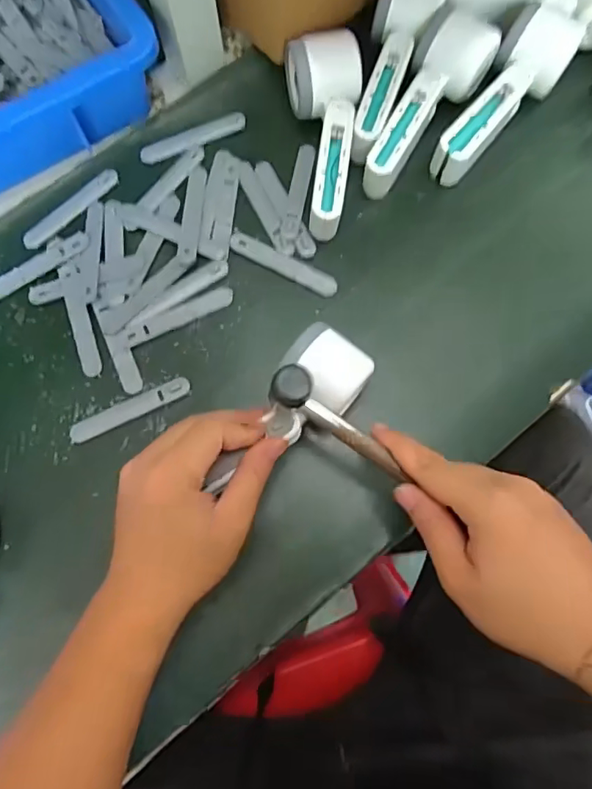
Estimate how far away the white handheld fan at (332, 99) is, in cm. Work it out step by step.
Edges: (305, 35), (333, 237)
True span ≈ 16.6 cm
Span in pixels = √((333 − 305)² + (237 − 35)²) = 204 px
Focal length ≈ 540 px
Depth = focal length × true span / span in pixels = 540 × 16.6 / 204 = 43.9 cm
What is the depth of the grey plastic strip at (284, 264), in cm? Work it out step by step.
Edges: (230, 238), (337, 291)
True span ≈ 9.7 cm
Span in pixels = √((337 − 230)² + (291 − 238)²) = 119 px
Depth = focal length × true span / span in pixels = 540 × 9.7 / 119 = 44.0 cm
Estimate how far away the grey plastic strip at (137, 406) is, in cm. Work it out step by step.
Edges: (70, 437), (189, 383)
True span ≈ 10.1 cm
Span in pixels = √((189 − 70)² + (437 − 383)²) = 131 px
Depth = focal length × true span / span in pixels = 540 × 10.1 / 131 = 41.6 cm
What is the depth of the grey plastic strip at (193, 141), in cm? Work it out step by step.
Edges: (140, 158), (245, 118)
True span ≈ 9.8 cm
Span in pixels = √((245 − 140)² + (158 − 118)²) = 112 px
Depth = focal length × true span / span in pixels = 540 × 9.8 / 112 = 47.2 cm
